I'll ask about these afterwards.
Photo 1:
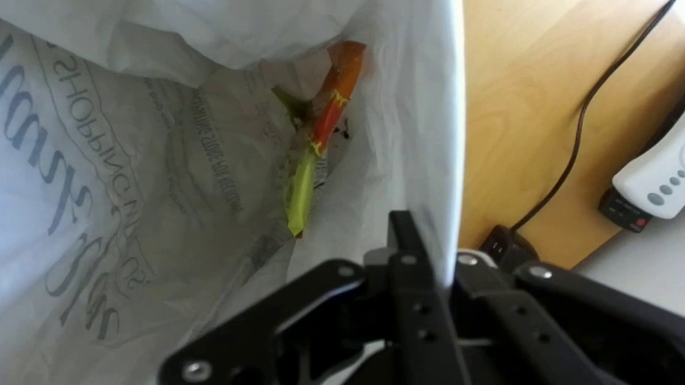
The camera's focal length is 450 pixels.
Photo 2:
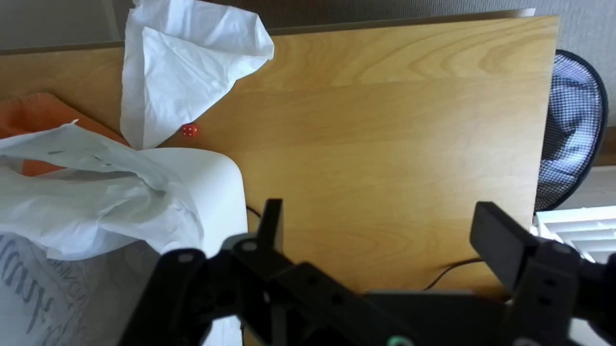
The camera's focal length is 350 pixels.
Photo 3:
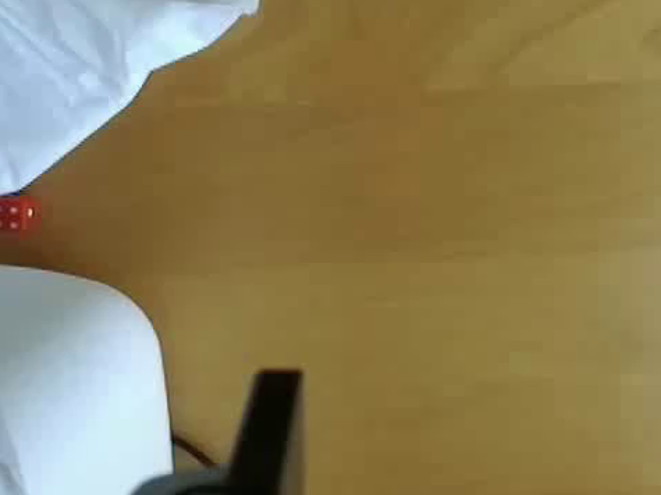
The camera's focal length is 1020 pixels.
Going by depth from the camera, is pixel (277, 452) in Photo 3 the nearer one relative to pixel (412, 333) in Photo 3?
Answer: yes
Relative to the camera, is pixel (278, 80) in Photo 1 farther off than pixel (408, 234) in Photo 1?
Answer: yes
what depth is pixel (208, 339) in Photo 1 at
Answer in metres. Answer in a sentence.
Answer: From where the picture was taken, pixel (208, 339) in Photo 1 is about 0.093 m away.
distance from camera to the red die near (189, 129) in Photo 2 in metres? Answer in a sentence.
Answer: From where the picture was taken, the red die near (189, 129) in Photo 2 is about 0.475 m away.
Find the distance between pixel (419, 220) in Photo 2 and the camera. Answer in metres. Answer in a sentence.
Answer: The depth of pixel (419, 220) in Photo 2 is 0.513 m.
